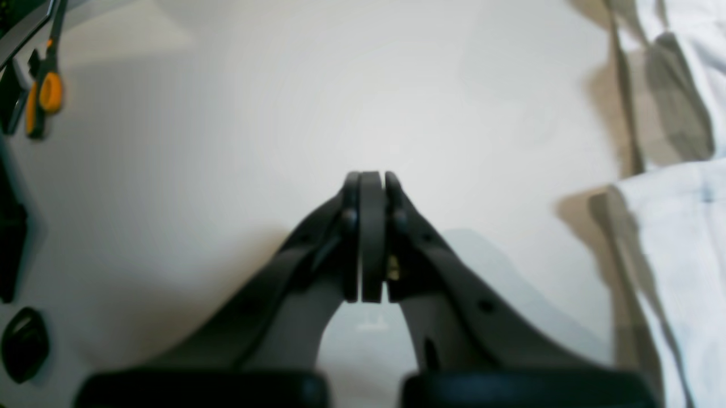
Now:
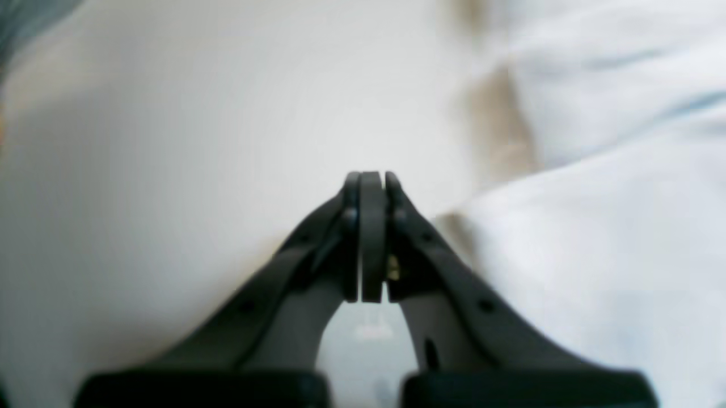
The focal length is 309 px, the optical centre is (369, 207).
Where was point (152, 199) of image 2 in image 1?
[249, 148]
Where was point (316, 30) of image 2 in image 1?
out of view
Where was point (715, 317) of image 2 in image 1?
out of view
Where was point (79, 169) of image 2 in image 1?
[176, 113]
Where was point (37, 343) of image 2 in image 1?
[122, 274]
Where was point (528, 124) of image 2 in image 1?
[691, 104]
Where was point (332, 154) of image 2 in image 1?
[449, 119]
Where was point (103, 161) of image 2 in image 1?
[201, 107]
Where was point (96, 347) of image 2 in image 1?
[180, 284]
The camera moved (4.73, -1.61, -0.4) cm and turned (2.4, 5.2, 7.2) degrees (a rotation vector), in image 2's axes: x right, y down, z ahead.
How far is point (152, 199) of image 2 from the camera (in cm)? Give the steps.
In image 1: (249, 148)
Lens distortion: small
Without the rotation = (249, 148) rotated by (-2.4, -5.2, -7.2) degrees = (210, 177)
Disparity in x = 210 - 152 = 58 px
Pixels from centre = 210 - 369 = -159 px
Depth = (focal length × move right - pixels from centre × move ahead) / disparity = (309 × 4.73 - (-159) × (-0.4)) / 58 = (1461.57 - 63.6) / 58 = 1397.97 / 58 = 24.1 cm
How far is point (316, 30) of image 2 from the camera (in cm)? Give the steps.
In image 1: out of view, so can't triangulate
Estimated depth ≈ 20.3 cm
